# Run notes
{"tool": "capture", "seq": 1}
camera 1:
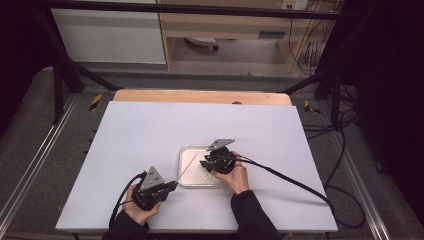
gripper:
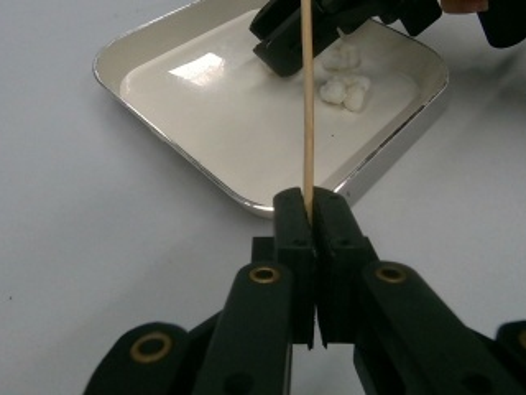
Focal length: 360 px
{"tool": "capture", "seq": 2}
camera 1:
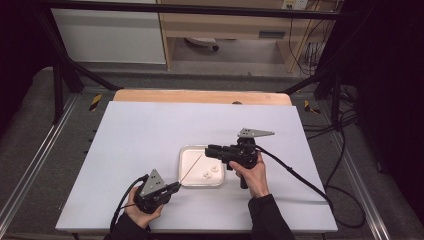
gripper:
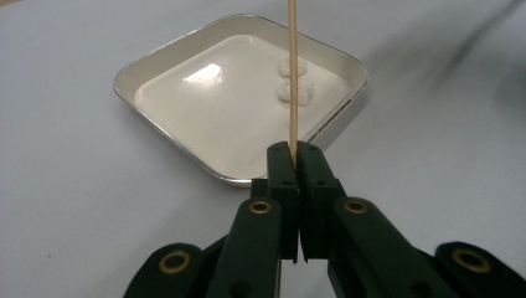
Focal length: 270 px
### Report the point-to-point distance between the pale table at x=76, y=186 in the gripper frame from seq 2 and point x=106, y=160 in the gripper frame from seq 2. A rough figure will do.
1 inch

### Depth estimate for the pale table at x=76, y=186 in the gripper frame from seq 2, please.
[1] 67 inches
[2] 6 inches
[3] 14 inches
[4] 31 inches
2

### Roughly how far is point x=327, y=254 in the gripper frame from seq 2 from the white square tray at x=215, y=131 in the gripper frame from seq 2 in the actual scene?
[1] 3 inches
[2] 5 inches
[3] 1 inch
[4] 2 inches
2

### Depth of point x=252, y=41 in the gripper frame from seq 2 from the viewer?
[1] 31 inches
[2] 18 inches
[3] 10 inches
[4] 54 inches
3

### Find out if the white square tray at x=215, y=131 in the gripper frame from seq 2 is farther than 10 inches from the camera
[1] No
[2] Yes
1

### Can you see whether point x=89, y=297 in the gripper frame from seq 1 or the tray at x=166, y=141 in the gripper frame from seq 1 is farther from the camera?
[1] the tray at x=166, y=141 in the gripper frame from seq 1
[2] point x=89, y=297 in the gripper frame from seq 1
1

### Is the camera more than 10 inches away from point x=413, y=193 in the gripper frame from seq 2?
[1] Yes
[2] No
2

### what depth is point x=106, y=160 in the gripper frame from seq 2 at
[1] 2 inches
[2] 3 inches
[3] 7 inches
3

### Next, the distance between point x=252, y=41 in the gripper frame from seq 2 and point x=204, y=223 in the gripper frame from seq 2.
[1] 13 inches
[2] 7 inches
2

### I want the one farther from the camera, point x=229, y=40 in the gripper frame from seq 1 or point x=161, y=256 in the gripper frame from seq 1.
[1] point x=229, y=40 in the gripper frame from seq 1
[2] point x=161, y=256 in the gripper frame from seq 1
1

